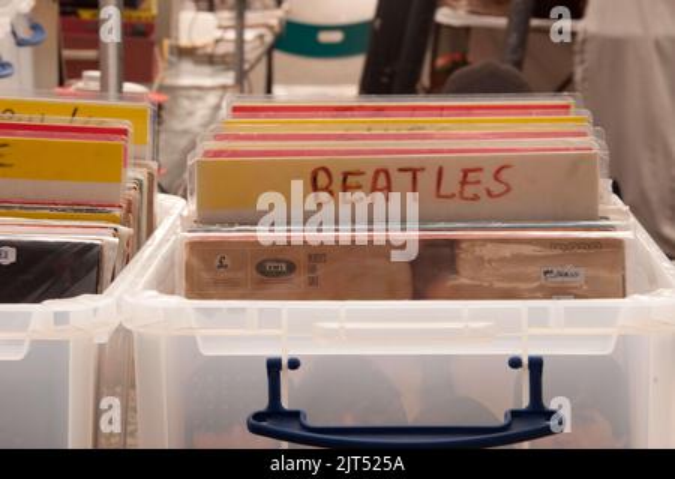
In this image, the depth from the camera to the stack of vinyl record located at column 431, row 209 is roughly 4 feet.
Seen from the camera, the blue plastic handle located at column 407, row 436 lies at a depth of 4 feet.
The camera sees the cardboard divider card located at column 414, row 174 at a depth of 4 feet.
